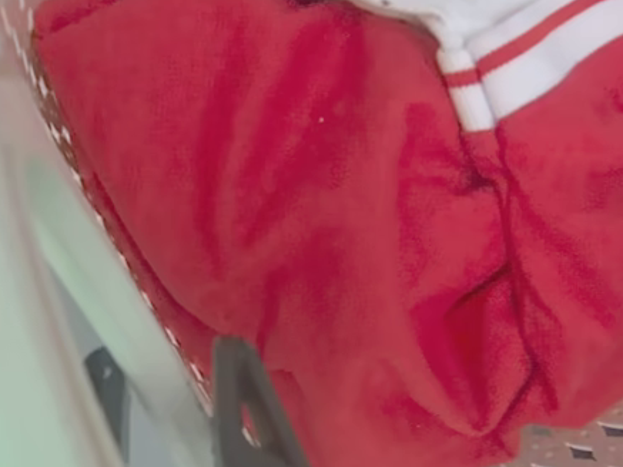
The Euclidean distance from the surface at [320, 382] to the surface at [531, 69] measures 0.092 meters.
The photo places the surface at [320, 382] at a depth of 0.175 meters.
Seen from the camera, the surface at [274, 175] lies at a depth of 0.184 meters.
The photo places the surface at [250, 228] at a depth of 0.182 meters.
